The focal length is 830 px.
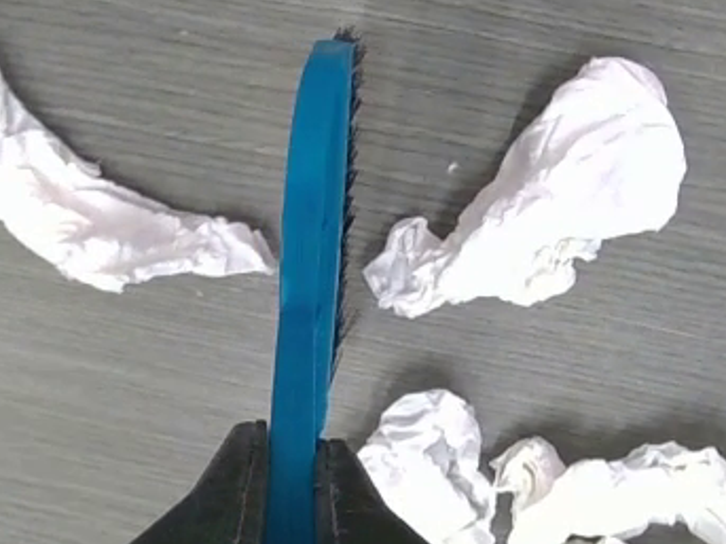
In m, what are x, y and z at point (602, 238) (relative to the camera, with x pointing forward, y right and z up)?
(0.264, 0.074, 0.010)

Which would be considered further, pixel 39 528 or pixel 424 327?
pixel 39 528

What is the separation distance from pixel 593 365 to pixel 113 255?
0.515 feet

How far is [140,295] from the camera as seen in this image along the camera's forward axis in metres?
0.275

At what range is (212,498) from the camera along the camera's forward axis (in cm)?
10.5

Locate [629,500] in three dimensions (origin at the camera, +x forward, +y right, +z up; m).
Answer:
(0.263, 0.085, -0.073)

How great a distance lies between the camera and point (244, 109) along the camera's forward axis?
0.262 metres

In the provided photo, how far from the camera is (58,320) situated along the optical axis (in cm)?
27.8

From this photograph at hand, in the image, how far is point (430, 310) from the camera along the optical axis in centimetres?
26.7

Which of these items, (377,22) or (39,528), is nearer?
(377,22)

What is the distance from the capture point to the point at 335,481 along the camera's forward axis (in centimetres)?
11.3

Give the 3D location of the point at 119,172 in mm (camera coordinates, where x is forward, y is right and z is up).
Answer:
(268, -79, 32)

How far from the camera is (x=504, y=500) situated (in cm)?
28.1

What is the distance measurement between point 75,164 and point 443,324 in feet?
0.422

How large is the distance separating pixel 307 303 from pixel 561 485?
0.141 m

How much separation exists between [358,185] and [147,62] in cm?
7.6

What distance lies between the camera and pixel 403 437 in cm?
26.2

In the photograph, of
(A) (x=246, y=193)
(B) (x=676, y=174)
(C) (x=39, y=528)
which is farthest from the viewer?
(C) (x=39, y=528)

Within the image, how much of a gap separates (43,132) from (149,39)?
4.4cm

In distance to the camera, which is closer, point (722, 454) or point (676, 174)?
point (676, 174)

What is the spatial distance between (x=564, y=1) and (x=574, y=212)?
0.062 metres

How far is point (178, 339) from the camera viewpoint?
27.7cm

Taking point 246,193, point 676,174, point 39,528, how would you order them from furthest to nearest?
1. point 39,528
2. point 246,193
3. point 676,174
